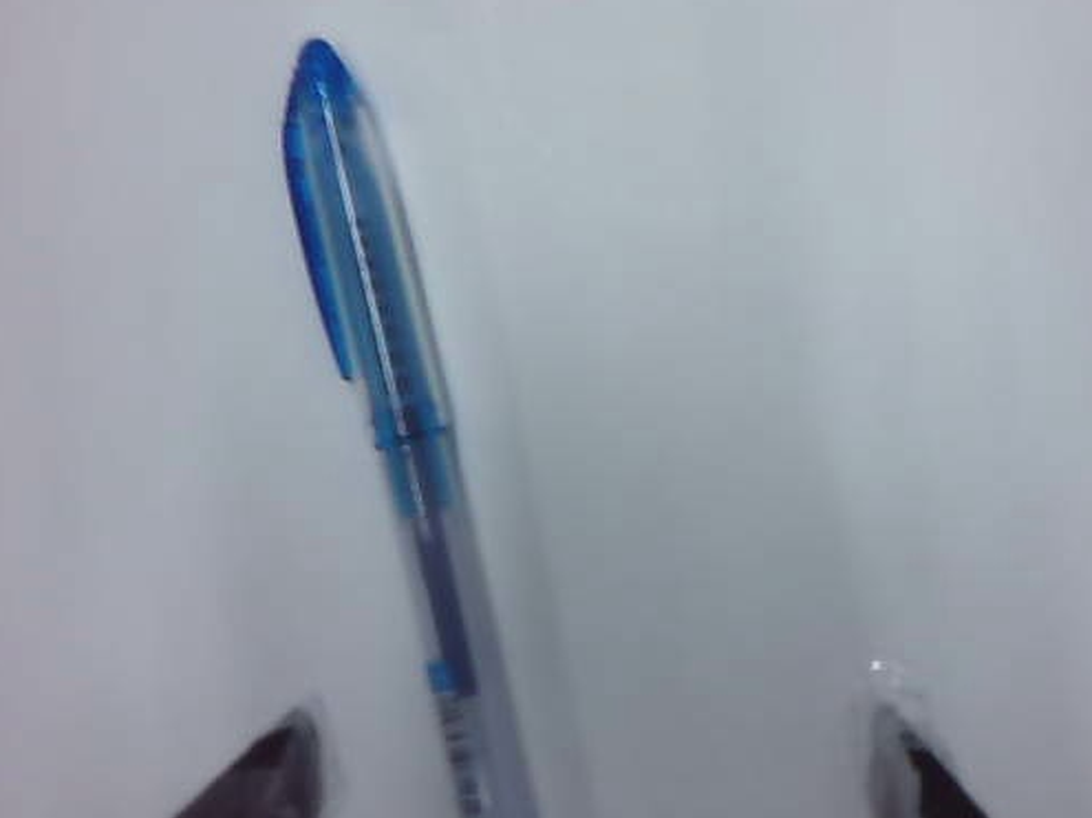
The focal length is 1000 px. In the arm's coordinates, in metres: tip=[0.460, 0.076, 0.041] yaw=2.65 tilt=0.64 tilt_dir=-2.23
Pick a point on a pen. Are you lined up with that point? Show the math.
Pen: at (351, 219)
Spot straight below the gripper: (568, 581)
Offset right in the image ≈ -0.040 m
Offset up in the image ≈ 0.062 m
Image right, in the arm's axes = (cos(yaw), sin(yaw)) = (cos(2.65), sin(2.65)) = (-0.882, 0.472)
Image up, in the arm's axes = (-sin(yaw), cos(yaw)) = (-0.472, -0.882)
Move = offset right × image right + offset up × image up = -0.040 × (-0.882, 0.472) + 0.062 × (-0.472, -0.882) = (0.006, -0.074) m
Target = tip + move = (0.460, 0.076) + (0.006, -0.074) = (0.466, 0.002) m
Length of the move = √(0.006² + (-0.074)²) = 0.074 m
Lined up (within 0.02 m)? 0.074 ≥ 0.02, so no
